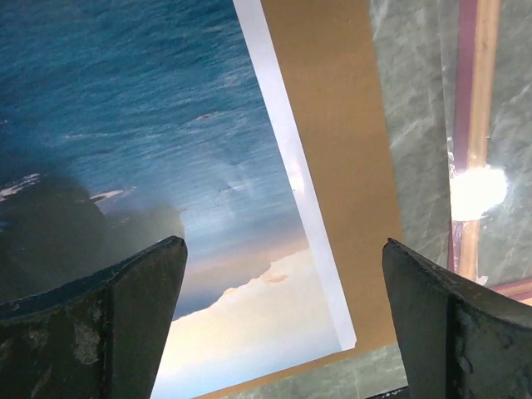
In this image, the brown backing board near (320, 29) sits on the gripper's right.
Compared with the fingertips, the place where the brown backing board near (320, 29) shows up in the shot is higher.
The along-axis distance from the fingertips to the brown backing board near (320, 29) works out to 15.2cm.
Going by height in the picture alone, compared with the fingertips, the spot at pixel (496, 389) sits lower.
